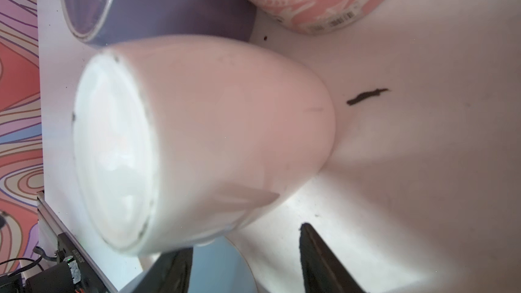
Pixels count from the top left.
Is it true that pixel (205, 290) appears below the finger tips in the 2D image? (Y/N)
Y
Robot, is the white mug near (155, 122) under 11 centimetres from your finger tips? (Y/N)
Y
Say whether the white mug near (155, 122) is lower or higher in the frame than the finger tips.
higher
